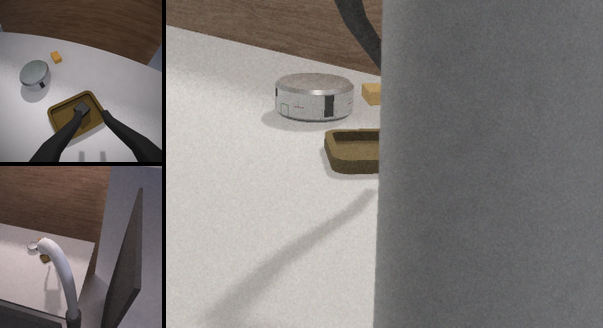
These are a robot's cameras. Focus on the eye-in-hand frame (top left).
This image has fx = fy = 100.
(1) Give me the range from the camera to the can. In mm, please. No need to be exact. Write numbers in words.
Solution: two hundred thirteen millimetres
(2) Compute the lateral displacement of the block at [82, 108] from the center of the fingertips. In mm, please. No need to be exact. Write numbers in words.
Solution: left fifteen millimetres
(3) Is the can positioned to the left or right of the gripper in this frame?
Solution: left
